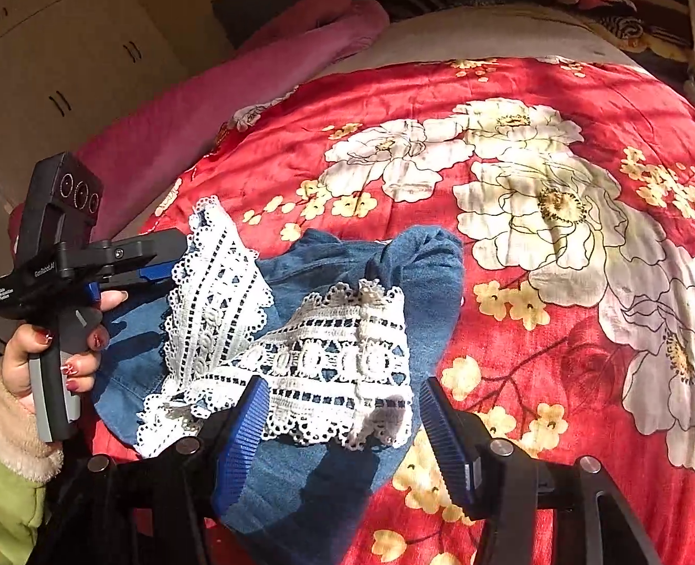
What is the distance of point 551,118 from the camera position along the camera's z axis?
27.6cm

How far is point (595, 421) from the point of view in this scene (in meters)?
0.116

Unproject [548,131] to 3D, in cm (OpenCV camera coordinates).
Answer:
(21.2, -16.4, 26.5)

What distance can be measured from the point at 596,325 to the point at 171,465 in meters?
0.201

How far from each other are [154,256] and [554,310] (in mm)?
224

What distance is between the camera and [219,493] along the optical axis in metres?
0.060

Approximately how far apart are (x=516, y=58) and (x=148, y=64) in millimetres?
2806

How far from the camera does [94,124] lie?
159.0cm

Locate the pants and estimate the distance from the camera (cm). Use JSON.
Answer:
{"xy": [294, 508], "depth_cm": 12.9}

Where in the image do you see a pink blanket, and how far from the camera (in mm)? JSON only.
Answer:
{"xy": [221, 104], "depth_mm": 596}

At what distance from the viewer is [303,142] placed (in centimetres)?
40.2

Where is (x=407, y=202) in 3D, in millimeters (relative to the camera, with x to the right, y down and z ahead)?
(50, -67, 259)

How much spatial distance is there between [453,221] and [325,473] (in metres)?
0.191

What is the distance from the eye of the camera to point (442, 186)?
0.831ft

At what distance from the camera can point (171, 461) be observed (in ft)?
0.211

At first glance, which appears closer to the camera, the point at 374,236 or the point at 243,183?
the point at 374,236

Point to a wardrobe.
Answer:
(32, 63)

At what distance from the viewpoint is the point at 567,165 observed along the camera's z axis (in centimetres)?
22.5

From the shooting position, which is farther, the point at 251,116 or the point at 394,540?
the point at 251,116

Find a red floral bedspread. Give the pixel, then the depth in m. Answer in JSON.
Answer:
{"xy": [530, 325], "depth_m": 0.156}

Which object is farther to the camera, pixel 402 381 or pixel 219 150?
pixel 219 150
